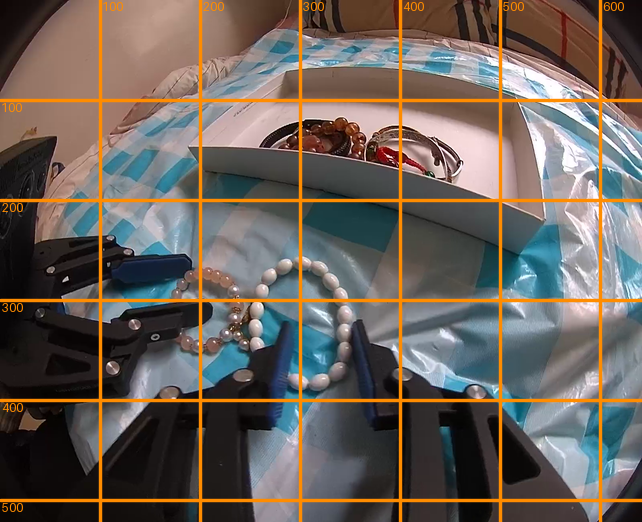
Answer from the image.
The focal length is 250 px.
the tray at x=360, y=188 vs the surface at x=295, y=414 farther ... tray at x=360, y=188
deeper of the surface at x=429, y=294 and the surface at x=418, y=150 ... surface at x=418, y=150
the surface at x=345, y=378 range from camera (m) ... 0.104
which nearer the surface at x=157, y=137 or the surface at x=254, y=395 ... surface at x=254, y=395
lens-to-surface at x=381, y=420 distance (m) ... 0.064
